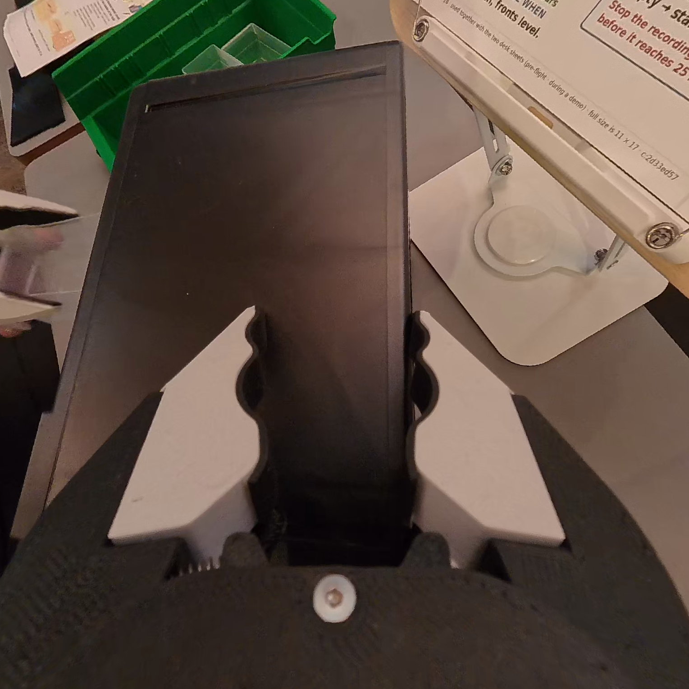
[INFO] measured depth of pixel (x=189, y=688): 4.1cm
[INFO] farther-by pixel (x=157, y=113) vs pixel (x=408, y=344): 6.2cm
[INFO] Euclidean distance pixel (x=496, y=88) to pixel (x=374, y=508): 23.0cm
[INFO] pixel (x=496, y=88) z-depth: 20.7cm
[INFO] farther of pixel (x=374, y=508) and pixel (x=499, y=123): pixel (x=499, y=123)
[INFO] depth of pixel (x=262, y=106): 18.8cm
[INFO] est. distance pixel (x=262, y=106) to pixel (x=499, y=123): 13.8cm
